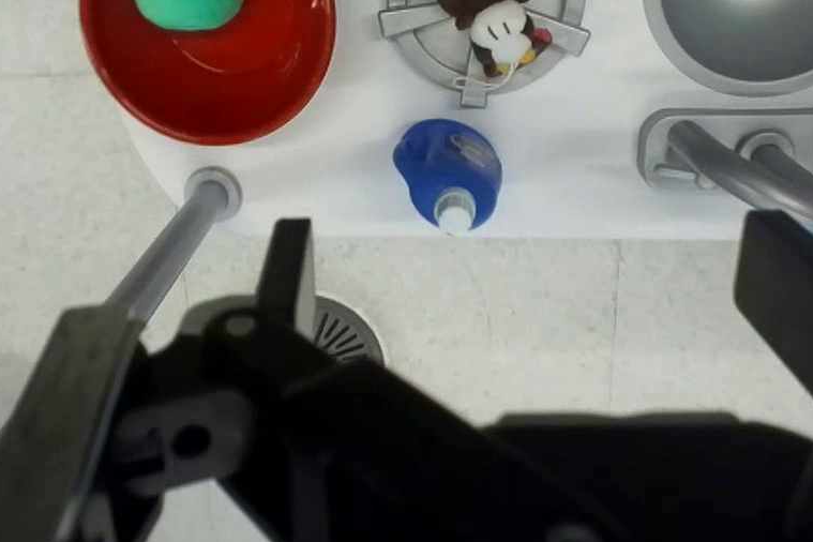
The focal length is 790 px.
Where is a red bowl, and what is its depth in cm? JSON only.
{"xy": [281, 65], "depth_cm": 54.2}
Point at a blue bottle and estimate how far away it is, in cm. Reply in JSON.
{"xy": [448, 164], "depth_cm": 49.9}
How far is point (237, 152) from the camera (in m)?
0.59
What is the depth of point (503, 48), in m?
0.51
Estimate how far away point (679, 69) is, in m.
0.53
